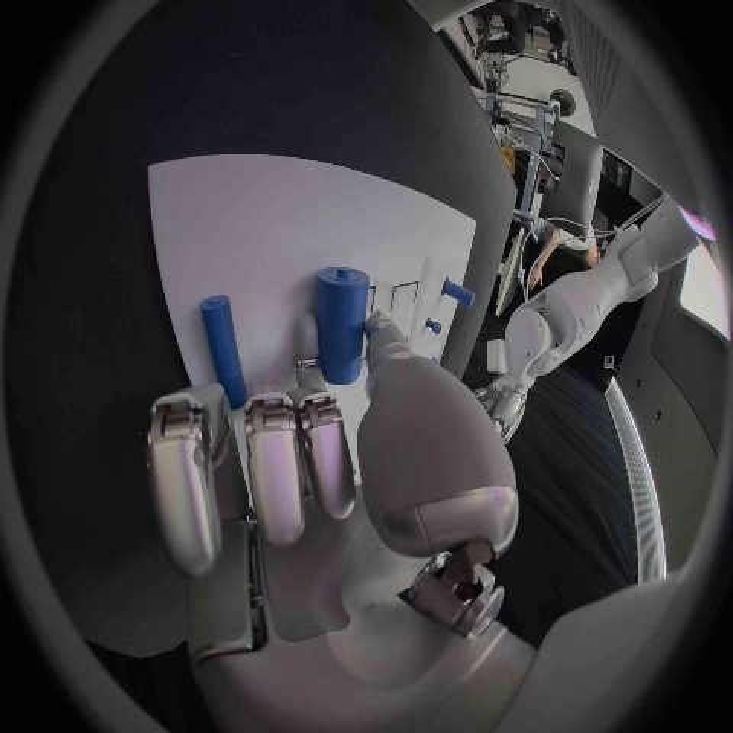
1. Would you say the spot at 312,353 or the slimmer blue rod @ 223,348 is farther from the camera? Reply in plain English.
The spot at 312,353 is more distant.
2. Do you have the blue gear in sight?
no
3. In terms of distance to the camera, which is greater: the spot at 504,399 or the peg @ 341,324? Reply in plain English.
My answer is the spot at 504,399.
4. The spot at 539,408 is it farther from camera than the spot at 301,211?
yes
